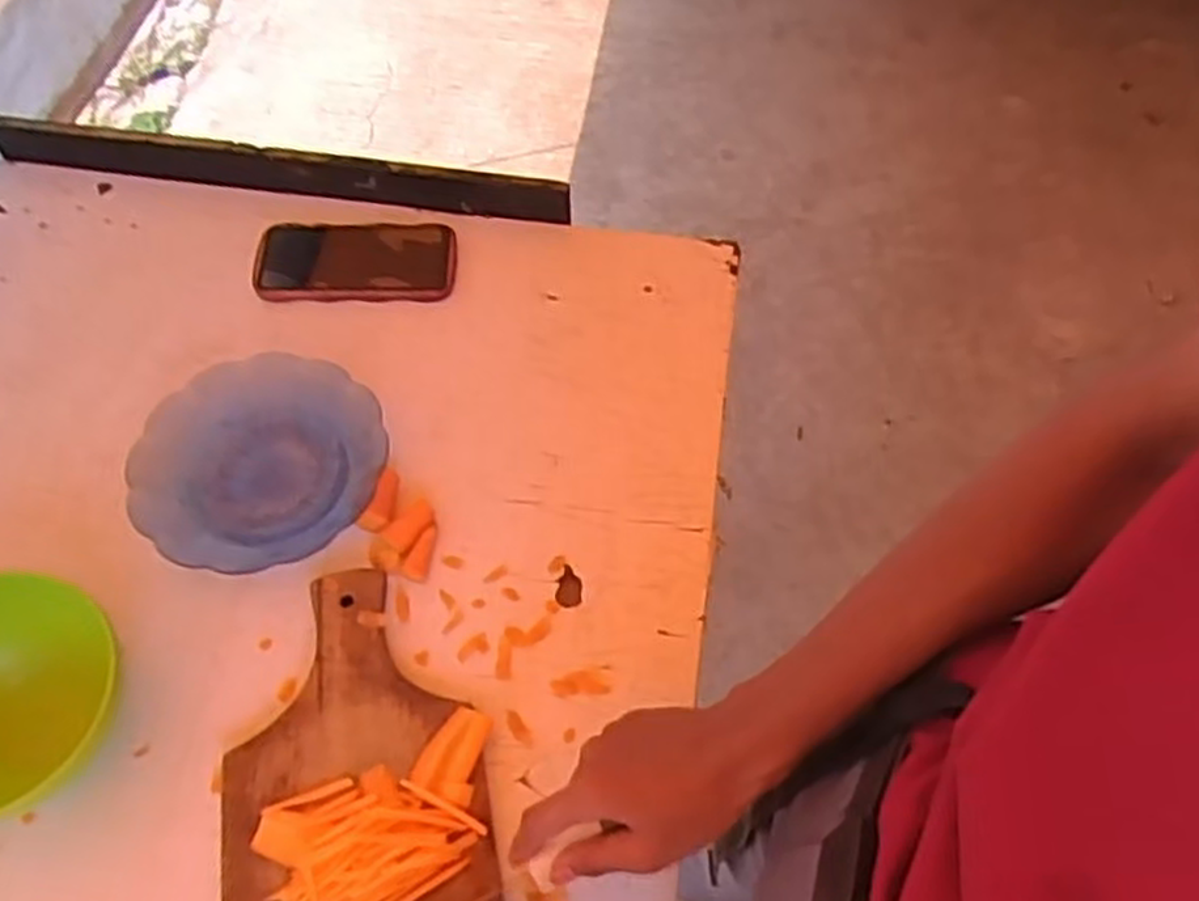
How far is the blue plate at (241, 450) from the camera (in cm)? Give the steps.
Edges: (125, 464), (386, 463)
Physical size parallel to the image plane ≈ 19.7 cm
Size in the image = √((386 − 125)² + (464 − 463)²) = 261 px
Focal length ≈ 960 px
Depth = focal length × physical size / size in the image = 960 × 19.7 / 261 = 72.5 cm
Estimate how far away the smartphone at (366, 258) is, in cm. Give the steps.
Edges: (254, 263), (456, 262)
Physical size parallel to the image plane ≈ 17.6 cm
Size in the image = √((456 − 254)² + (263 − 262)²) = 202 px
Depth = focal length × physical size / size in the image = 960 × 17.6 / 202 = 83.6 cm
